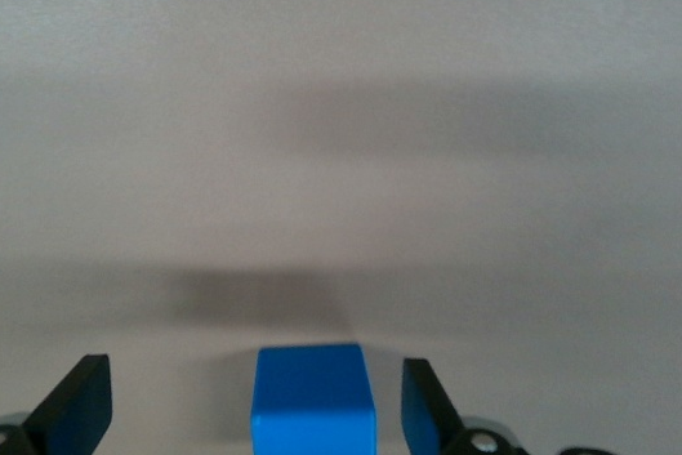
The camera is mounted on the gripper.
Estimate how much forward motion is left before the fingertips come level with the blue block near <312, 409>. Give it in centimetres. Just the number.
3.0
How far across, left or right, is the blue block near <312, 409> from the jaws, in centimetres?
right: 1.8
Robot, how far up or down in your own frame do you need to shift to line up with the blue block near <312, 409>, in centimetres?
down: 3.2
